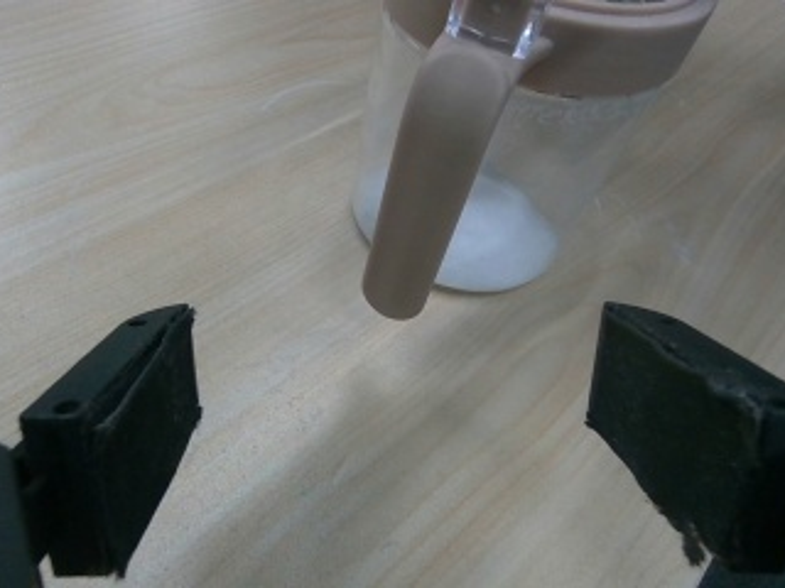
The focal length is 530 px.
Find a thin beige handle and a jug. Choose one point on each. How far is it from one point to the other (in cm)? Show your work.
Thin beige handle: pixel (467, 79), depth ≈ 9.9 cm
Jug: pixel (504, 106), depth ≈ 10.1 cm
Offset across the image ≈ 0.9 cm
Depth offset = 10.1 - 9.9 = 0.2 cm
Straight-line distance = √(offset across the image² + depth offset²) = √(0.9² + 0.2²) = 0.9 cm
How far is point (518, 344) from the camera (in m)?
0.171
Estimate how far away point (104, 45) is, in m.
0.249
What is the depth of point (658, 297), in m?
0.191
